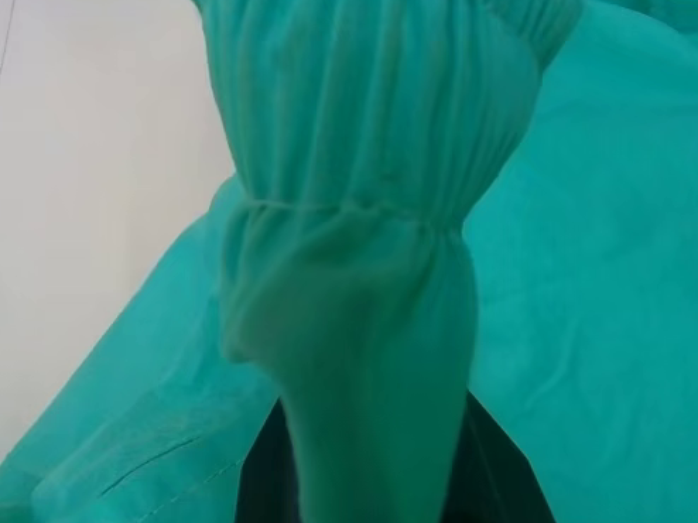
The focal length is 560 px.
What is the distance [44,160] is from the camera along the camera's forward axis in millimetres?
260

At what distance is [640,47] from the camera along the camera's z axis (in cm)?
16.4

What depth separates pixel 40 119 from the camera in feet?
0.89

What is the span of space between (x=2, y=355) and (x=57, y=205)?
7.0 cm

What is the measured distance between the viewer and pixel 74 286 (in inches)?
8.69

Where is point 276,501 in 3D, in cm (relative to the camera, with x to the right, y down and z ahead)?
(-0.9, 2.8, 6.4)

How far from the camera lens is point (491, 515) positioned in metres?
0.06

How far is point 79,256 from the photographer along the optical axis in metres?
0.23

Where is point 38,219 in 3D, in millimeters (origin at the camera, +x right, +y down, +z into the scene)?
(-141, -19, 245)

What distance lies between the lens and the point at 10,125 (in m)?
0.28

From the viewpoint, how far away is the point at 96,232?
229mm

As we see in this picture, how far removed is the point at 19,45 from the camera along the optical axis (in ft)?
0.99

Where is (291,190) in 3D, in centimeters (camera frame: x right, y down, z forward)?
(-0.7, -0.8, 6.5)
